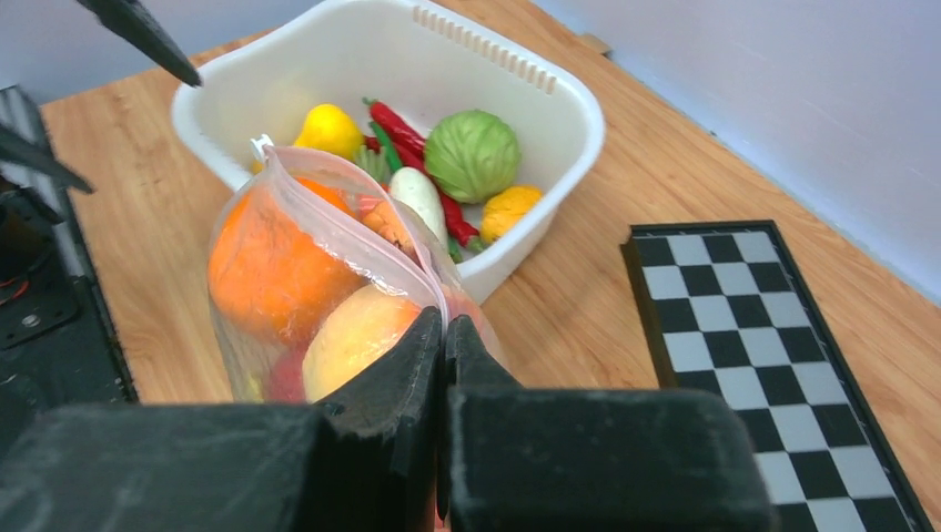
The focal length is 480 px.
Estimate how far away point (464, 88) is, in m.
0.526
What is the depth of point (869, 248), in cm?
54.5
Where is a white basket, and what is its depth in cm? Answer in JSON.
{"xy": [400, 52], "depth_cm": 54.6}
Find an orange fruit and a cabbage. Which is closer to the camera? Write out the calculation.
Orange fruit: at (279, 283), depth ≈ 20.7 cm
Cabbage: at (472, 144), depth ≈ 46.9 cm
Compare the depths: 20.7 < 46.9
Closer to the camera: orange fruit
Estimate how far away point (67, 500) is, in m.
0.030
